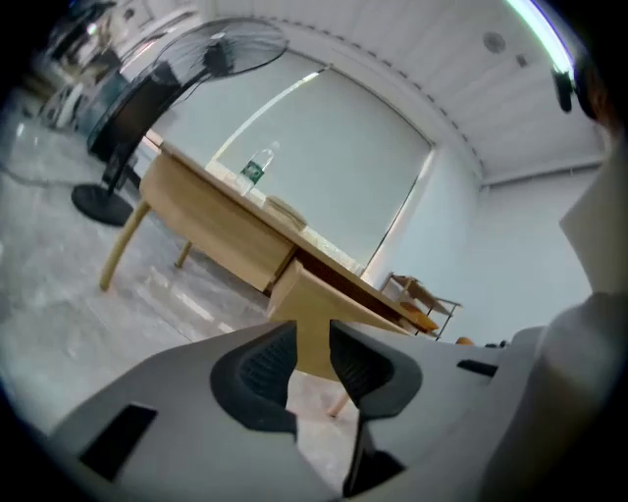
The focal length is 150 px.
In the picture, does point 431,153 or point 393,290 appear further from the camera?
point 431,153

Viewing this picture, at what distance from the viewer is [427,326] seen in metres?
1.013

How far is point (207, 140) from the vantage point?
3.926ft

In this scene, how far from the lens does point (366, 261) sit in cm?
151.8

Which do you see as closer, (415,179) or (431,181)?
(431,181)

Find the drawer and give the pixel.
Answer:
(319, 299)

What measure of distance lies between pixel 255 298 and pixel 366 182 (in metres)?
1.535

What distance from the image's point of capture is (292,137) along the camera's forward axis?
1333 mm

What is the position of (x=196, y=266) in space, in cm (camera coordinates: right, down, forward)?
(-95.8, 14.6, 102.0)

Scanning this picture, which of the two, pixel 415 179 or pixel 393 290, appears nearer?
pixel 393 290

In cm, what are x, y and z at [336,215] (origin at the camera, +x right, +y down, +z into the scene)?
(21.5, -33.0, 144.3)

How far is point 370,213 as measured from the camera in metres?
1.499

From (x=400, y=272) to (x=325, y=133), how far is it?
165.1 centimetres

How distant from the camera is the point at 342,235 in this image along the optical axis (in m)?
1.464

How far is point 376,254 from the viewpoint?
1503 mm

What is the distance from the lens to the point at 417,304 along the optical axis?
1.386 meters

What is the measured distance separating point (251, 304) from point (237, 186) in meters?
0.803

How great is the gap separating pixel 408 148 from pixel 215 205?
230.0 centimetres
